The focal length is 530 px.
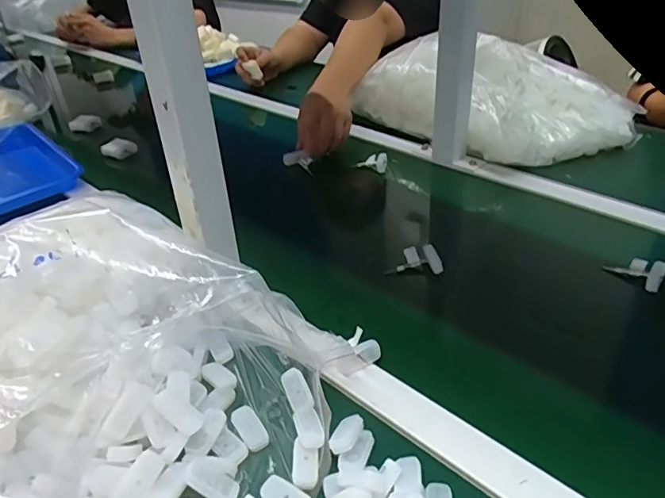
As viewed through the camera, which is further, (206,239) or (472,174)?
(472,174)

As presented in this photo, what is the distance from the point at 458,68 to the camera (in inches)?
29.60

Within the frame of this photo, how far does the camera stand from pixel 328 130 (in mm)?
873

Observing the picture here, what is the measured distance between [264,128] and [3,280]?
97.8 centimetres

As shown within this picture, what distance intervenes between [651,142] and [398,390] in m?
0.77

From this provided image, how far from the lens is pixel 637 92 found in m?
1.09

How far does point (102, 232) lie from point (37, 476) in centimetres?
21.3

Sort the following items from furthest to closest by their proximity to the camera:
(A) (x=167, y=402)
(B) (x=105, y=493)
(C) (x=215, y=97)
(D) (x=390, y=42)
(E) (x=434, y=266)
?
(C) (x=215, y=97), (D) (x=390, y=42), (E) (x=434, y=266), (A) (x=167, y=402), (B) (x=105, y=493)

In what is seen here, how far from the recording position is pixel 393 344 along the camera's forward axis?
1000mm

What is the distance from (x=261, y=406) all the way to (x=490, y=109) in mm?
595

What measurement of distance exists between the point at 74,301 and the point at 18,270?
0.05 m

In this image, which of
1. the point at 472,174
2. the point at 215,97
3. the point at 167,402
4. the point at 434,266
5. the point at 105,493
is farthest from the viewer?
the point at 215,97

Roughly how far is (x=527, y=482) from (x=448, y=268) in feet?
1.84

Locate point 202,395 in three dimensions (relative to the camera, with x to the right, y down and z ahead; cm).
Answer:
(-11.0, 12.4, 45.3)

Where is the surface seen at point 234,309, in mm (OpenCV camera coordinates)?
(-85, 53, 463)

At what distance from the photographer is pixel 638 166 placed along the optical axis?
0.93m

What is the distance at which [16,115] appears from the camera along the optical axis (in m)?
1.30

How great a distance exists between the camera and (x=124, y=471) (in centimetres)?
37.0

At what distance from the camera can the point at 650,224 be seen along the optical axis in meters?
0.69

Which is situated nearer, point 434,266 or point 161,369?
point 161,369

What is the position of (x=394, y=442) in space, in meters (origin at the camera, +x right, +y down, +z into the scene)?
(0.048, 0.148, 0.408)

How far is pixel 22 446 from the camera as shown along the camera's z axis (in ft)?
1.29
